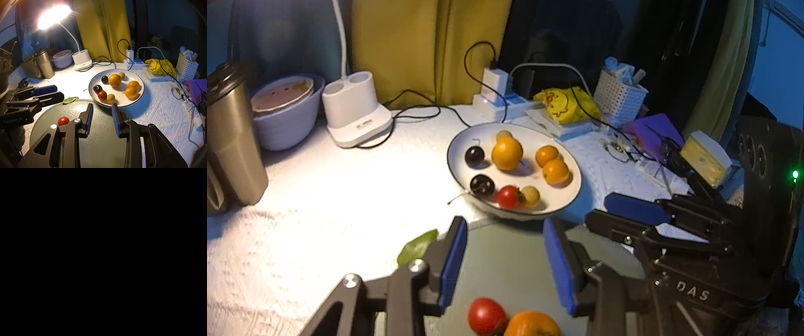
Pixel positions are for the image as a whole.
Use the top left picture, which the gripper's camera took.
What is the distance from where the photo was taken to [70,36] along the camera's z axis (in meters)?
0.336

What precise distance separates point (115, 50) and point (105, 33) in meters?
0.099

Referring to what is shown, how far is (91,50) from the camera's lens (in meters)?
0.416

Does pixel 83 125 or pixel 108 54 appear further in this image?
pixel 108 54

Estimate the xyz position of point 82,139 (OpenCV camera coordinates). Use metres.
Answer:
(-0.046, 0.129, 0.152)

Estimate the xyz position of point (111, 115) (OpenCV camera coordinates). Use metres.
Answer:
(0.022, 0.080, 0.197)

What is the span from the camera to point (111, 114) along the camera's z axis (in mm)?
198

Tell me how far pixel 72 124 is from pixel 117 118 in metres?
0.050

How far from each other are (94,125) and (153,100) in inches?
7.50

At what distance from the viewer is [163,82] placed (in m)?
0.259

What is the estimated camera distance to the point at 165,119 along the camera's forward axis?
0.154 meters

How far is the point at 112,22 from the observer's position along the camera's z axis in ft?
0.907

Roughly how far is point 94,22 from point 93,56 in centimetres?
19.8

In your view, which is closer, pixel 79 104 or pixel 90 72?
pixel 79 104

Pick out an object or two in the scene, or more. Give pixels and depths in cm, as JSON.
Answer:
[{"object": "grey tray", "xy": [98, 148], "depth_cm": 13.3}, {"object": "white plate", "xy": [137, 77], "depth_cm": 26.7}]

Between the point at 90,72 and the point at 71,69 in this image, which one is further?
the point at 71,69

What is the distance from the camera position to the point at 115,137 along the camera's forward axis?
0.493 ft

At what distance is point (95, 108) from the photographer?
219 millimetres
